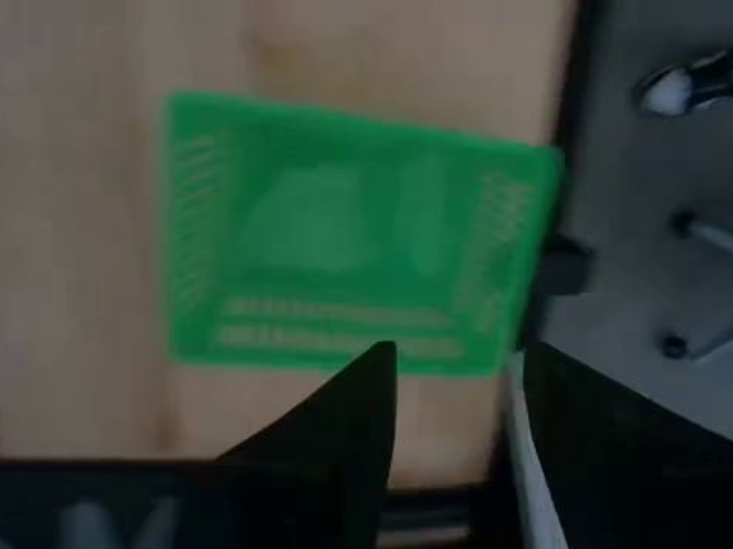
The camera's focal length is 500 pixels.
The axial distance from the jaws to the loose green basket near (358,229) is 15.8 cm.
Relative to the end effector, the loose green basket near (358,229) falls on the left.
